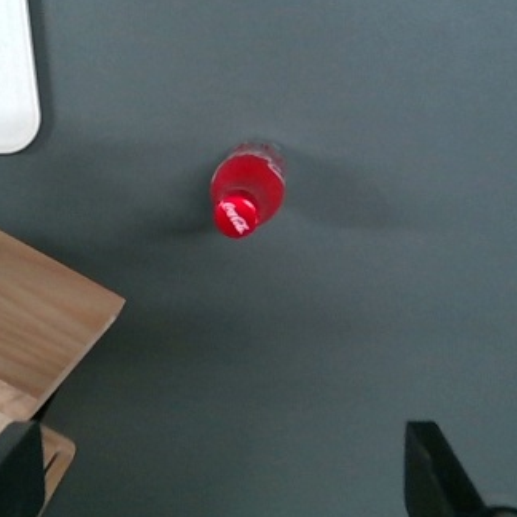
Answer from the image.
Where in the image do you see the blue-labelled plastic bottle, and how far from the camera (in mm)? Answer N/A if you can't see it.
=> N/A
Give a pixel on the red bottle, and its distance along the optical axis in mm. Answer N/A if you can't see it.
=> <246, 190>, 394 millimetres
